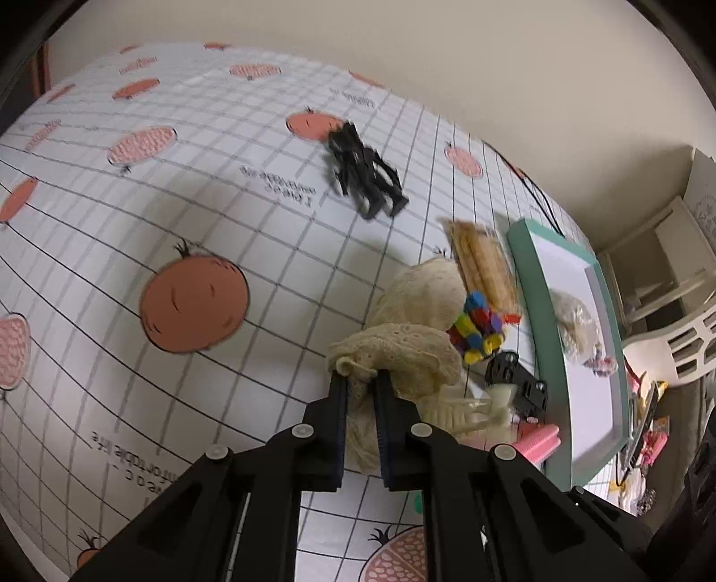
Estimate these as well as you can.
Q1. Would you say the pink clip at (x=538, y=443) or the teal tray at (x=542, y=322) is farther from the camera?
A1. It would be the teal tray.

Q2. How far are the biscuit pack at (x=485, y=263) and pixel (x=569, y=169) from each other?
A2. Best guess: 42.1 centimetres.

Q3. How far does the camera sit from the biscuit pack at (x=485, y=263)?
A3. I'd estimate 20.3 centimetres.

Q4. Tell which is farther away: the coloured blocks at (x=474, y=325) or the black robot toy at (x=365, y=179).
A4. The black robot toy is the more distant one.

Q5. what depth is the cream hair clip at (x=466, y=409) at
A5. Somewhere near 13.0 centimetres.

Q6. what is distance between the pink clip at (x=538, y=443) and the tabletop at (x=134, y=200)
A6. Looks like 35.8 centimetres.

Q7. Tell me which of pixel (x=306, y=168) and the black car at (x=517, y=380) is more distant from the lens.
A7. pixel (x=306, y=168)

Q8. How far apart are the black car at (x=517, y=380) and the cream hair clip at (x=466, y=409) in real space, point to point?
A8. It comes to 7.2 centimetres.

